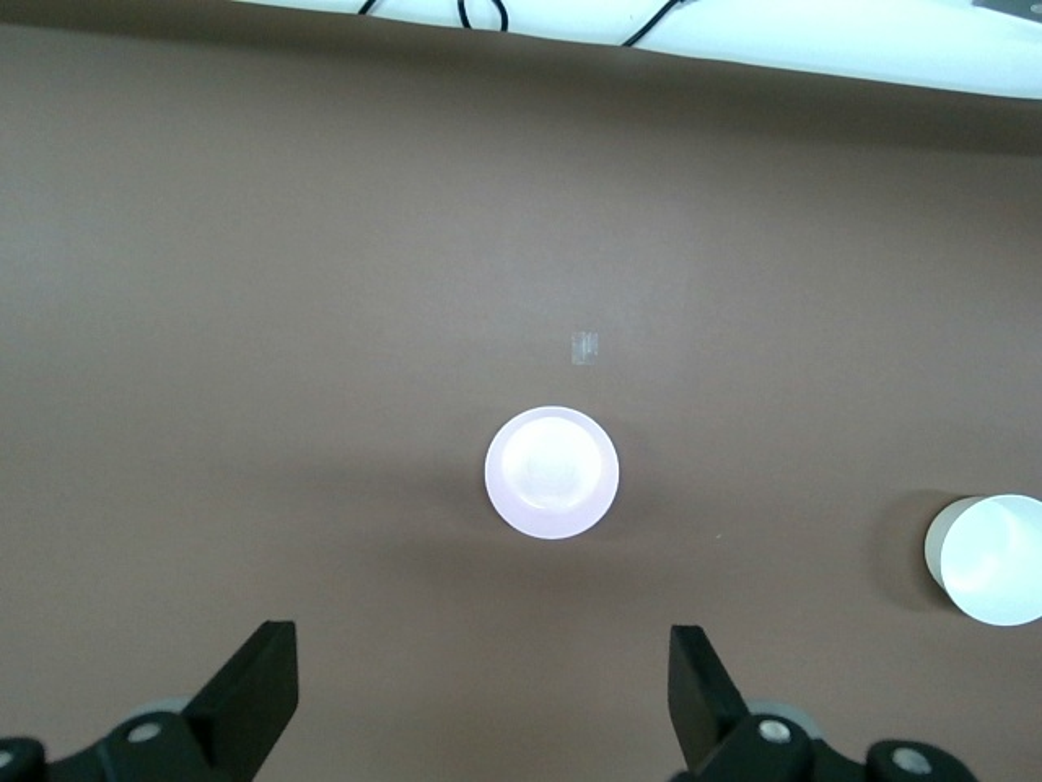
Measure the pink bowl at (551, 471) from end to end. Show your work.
True span ≈ 12.6 cm
Opposite edges: (484, 472), (619, 472)
Span in pixels = 619 − 484 = 135 px
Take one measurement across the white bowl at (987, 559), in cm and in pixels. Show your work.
True span ≈ 11.0 cm
Opposite edges: (982, 496), (982, 623)
Span in pixels = 623 − 496 = 127 px
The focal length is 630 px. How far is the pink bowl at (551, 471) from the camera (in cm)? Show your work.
Depth = focal length × true span / span in pixels = 630 × 12.6 / 135 = 58.8 cm
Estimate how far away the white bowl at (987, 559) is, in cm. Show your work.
Depth = focal length × true span / span in pixels = 630 × 11.0 / 127 = 54.6 cm
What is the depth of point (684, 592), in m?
0.603
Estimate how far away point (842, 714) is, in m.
0.606
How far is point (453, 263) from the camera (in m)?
0.588
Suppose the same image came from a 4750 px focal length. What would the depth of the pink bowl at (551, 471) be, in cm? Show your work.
Depth = focal length × true span / span in pixels = 4750 × 12.6 / 135 = 443.3 cm
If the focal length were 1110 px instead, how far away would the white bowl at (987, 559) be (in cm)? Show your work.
Depth = focal length × true span / span in pixels = 1110 × 11.0 / 127 = 96.1 cm
